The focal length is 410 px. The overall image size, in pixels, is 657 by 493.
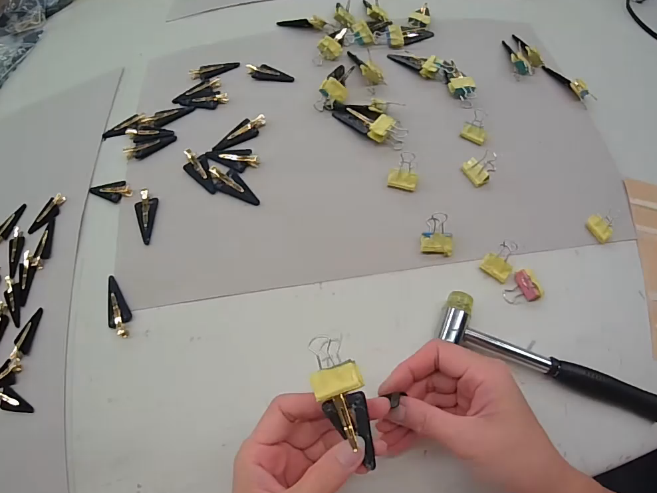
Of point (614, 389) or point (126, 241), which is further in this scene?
point (126, 241)

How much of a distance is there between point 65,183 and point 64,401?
0.25 meters

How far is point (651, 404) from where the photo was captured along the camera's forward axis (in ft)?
0.86

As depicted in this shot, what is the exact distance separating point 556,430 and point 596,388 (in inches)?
2.00

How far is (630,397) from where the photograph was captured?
10.59 inches

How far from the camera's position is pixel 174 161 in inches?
16.02

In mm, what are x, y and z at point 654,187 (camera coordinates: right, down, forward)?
(386, -85, 372)

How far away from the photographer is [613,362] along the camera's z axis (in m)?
0.29

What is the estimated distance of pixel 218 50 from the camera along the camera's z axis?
483 millimetres

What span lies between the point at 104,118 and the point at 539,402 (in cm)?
57.0

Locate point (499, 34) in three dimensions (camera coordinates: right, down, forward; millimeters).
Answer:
(232, -303, 482)

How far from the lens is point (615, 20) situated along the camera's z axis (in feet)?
1.71

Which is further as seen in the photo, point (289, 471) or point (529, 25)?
point (529, 25)

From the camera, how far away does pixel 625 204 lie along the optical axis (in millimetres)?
363

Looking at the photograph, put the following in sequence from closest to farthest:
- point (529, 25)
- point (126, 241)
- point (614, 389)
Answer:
point (614, 389) → point (126, 241) → point (529, 25)

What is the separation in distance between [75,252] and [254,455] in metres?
0.29

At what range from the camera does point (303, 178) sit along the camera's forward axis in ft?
1.27

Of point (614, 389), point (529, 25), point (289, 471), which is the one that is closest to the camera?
point (289, 471)

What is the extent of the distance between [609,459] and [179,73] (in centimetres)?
62.9

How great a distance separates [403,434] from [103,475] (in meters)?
0.26

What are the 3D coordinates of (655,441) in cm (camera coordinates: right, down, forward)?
(30.5, 16.9, 25.6)

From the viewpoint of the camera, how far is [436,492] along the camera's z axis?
0.26 m

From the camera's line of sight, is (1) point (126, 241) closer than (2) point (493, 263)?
No
